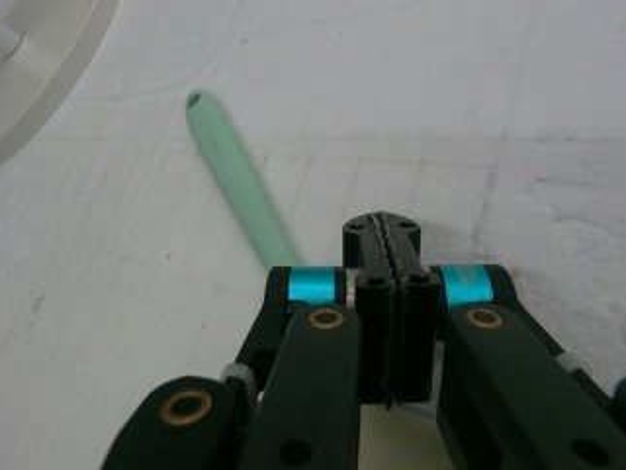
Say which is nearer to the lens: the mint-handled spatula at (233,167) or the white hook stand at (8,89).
the mint-handled spatula

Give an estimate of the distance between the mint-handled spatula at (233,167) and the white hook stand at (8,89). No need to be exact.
245mm

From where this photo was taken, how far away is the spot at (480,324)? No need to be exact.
65mm

